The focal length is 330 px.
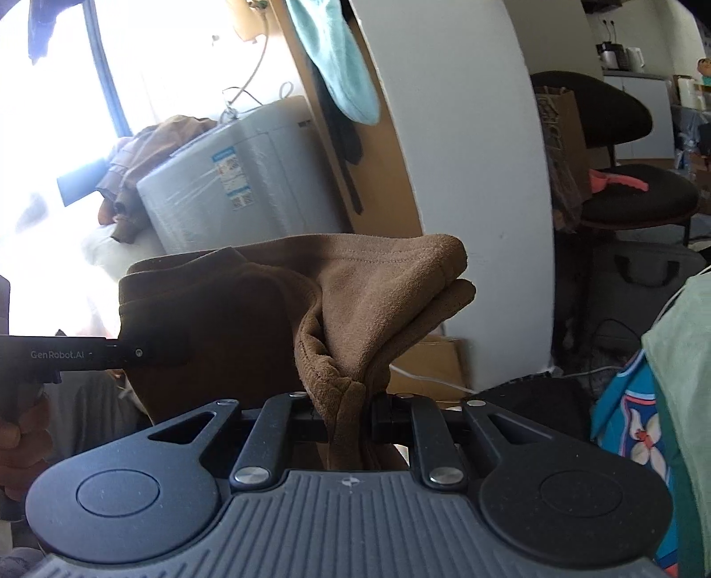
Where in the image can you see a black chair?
(631, 191)

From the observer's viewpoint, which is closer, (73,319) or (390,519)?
(390,519)

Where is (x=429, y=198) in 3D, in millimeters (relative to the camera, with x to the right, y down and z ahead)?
(134, -177, 540)

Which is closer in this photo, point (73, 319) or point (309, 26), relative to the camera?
point (309, 26)

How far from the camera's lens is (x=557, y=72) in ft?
2.33

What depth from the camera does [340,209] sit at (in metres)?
1.00

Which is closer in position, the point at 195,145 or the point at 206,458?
the point at 206,458

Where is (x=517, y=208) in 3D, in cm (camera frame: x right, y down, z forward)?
(28.2, -16.0, 50.2)

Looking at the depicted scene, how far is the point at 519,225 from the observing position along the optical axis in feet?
1.70

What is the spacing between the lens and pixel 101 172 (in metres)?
0.94

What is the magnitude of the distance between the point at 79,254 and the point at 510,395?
135.2 cm

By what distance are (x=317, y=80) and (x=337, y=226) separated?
0.44 m

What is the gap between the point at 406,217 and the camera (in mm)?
874

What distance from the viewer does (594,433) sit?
19.16 inches

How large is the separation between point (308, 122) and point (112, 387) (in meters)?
1.05

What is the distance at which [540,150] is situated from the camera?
0.43m

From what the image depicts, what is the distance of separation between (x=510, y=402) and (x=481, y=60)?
2.036ft

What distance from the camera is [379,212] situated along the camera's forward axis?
0.89m
